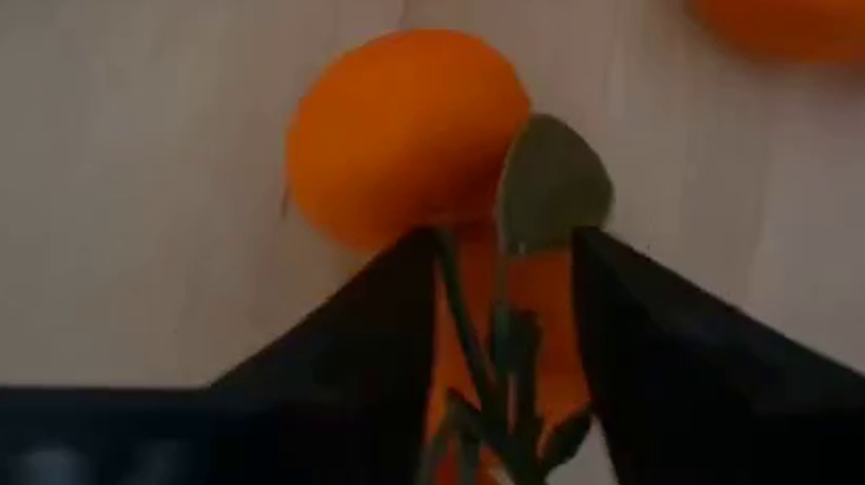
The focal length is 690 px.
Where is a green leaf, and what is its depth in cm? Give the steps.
Position in the image: (553, 182)
Edges: (554, 117), (554, 247)
Size in pixels = 247 − 117 = 130 px
Physical size ≈ 2.2 cm
Depth = focal length × physical size ÷ size in pixels = 690 × 2.2 ÷ 130 = 11.7 cm
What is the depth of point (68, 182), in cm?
13.3
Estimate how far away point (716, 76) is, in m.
0.16
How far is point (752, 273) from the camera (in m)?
0.16
